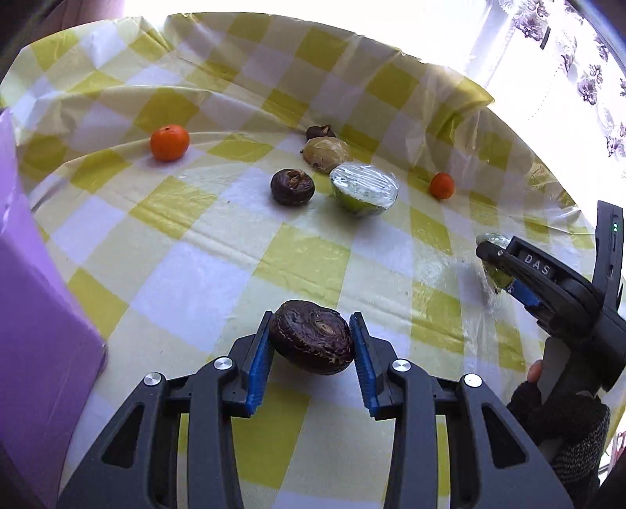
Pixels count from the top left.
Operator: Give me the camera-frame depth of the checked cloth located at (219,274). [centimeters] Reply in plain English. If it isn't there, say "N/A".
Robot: 14.1 centimeters.
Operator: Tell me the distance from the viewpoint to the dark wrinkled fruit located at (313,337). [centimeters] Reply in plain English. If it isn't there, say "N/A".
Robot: I'd estimate 9.5 centimeters.
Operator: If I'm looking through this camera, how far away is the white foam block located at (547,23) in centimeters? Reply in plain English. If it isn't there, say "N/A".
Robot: N/A
